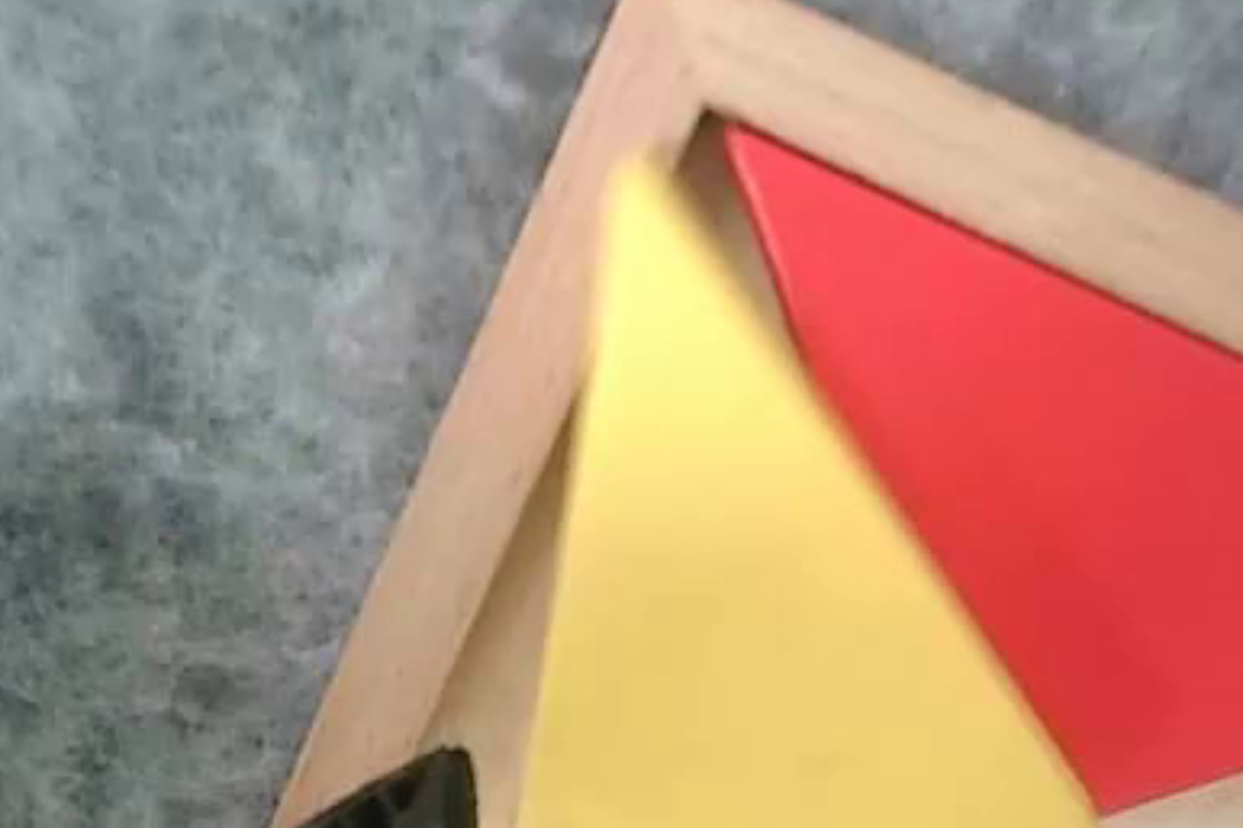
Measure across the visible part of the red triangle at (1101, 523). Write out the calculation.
Physical span ~ 3.4 cm
Edge pixels: (1024, 692), (1189, 335)
Span in pixels = sqrt((1189 - 1024)**2 + (692 - 335)**2) = 393 px
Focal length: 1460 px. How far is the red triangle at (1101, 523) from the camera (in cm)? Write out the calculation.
Depth = focal length * physical span / span in pixels = 1460 * 3.4 / 393 = 12.6 cm
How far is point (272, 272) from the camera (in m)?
0.14
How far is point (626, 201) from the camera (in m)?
0.12
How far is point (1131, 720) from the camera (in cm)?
13.3
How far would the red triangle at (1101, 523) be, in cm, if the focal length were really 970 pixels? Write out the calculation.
Depth = focal length * physical span / span in pixels = 970 * 3.4 / 393 = 8.4 cm
